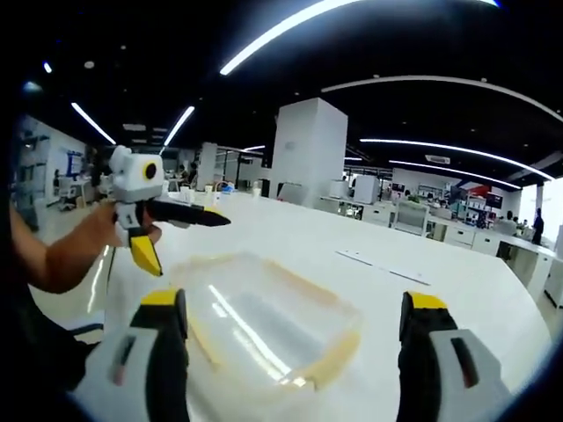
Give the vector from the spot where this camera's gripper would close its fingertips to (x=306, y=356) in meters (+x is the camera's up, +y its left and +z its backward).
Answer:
(-0.112, -0.007, -0.041)

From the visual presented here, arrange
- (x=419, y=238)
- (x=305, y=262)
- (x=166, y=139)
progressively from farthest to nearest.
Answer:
(x=166, y=139)
(x=419, y=238)
(x=305, y=262)

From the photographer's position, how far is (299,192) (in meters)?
2.027

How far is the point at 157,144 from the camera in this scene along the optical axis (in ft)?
17.399

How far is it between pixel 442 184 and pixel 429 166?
73.3 centimetres

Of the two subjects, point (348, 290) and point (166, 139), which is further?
point (166, 139)

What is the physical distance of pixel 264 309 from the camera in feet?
0.830

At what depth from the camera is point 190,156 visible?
5565mm

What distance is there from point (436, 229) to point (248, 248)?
264.6cm

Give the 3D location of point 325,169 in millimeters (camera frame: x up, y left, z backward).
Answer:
(809, -620, -3289)

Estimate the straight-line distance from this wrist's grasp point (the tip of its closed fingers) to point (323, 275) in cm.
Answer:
27.3

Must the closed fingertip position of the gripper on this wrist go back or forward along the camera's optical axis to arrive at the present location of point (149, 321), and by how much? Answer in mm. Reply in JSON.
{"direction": "back", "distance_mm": 73}

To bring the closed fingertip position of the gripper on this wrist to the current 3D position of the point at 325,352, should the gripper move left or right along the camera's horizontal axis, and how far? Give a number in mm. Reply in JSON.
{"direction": "right", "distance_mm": 30}

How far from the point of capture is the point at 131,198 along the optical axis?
173mm

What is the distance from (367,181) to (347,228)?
6.085 feet

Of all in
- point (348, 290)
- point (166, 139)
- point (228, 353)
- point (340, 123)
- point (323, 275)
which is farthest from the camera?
point (166, 139)

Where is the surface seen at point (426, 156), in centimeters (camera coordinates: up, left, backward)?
(181.4, -425.7, -451.7)

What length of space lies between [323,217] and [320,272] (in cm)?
68.0

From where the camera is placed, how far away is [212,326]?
195 mm

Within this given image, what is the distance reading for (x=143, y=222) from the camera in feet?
0.709

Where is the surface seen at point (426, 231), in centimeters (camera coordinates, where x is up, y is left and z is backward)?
(-22.8, -169.8, -188.1)

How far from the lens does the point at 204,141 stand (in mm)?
5319

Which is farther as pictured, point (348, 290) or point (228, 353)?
point (348, 290)

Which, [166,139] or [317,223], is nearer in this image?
[317,223]

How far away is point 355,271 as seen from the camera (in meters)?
0.414

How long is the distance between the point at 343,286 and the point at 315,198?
9.619ft

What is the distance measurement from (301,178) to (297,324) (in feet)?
10.068
